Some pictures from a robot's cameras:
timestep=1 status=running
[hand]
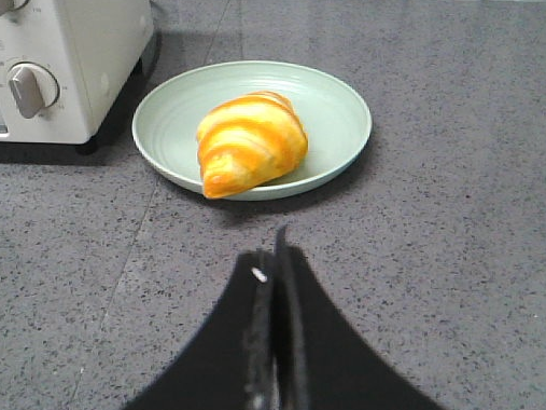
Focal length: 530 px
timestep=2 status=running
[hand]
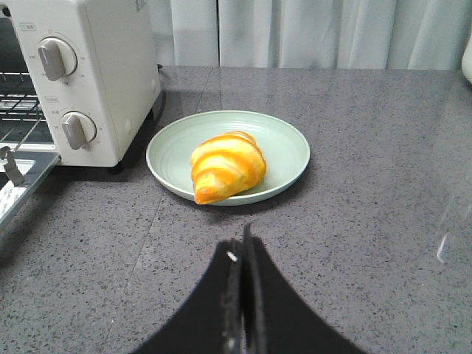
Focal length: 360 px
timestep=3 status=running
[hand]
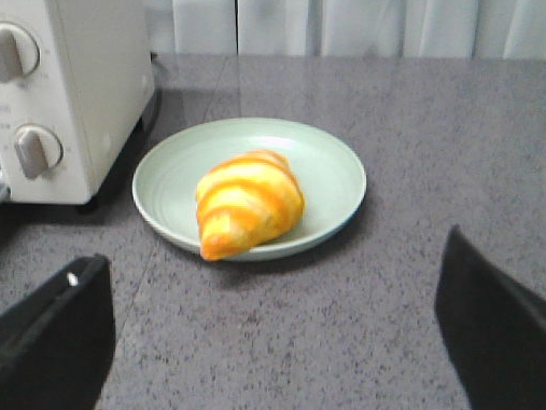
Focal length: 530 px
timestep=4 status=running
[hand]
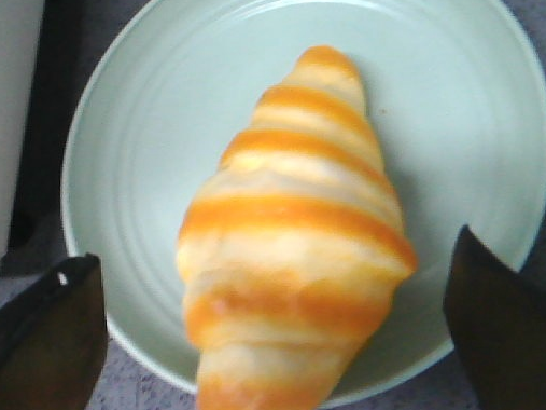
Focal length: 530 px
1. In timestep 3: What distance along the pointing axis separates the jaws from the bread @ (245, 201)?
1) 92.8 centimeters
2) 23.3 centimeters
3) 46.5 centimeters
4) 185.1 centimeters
2
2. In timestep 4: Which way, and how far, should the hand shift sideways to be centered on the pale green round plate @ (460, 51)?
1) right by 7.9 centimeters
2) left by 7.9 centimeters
1
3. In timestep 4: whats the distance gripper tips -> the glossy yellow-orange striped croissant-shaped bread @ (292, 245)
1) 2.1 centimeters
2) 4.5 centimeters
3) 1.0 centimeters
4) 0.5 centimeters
2
